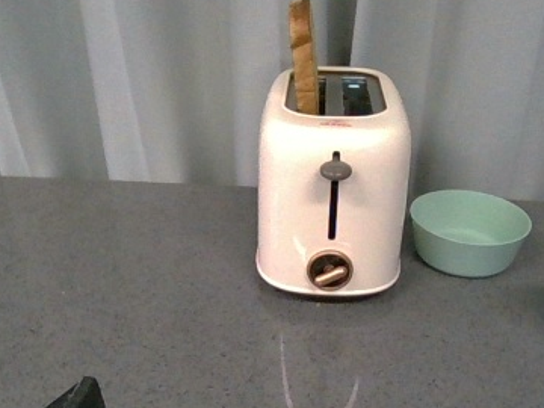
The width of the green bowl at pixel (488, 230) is 114 mm.
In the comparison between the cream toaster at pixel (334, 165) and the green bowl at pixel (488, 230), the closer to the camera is the cream toaster.
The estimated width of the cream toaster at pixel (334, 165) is 124 mm.
